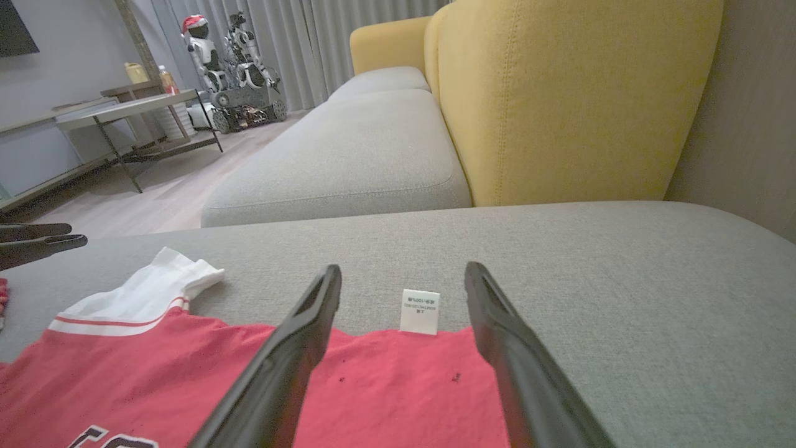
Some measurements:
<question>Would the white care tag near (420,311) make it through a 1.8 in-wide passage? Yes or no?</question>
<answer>Yes</answer>
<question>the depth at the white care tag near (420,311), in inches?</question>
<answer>8.5 in</answer>
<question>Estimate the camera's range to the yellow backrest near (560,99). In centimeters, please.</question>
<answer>41.6 cm</answer>
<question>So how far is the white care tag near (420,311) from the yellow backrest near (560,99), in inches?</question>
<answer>15.0 in</answer>
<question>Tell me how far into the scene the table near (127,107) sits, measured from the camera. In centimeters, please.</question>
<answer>162.8 cm</answer>
